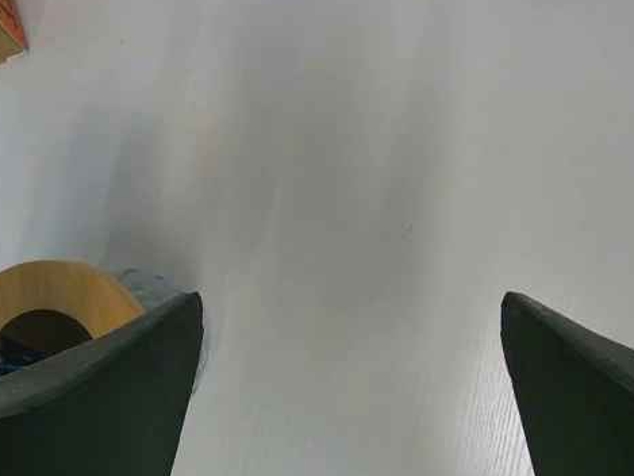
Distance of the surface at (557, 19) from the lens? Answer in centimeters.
34.4 cm

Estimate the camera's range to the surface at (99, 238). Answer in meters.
0.403 m

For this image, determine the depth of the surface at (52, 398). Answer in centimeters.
8.0 cm

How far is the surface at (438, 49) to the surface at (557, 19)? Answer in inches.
3.2 in

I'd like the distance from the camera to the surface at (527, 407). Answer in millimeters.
123 mm

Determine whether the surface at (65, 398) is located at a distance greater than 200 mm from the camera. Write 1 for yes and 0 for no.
0

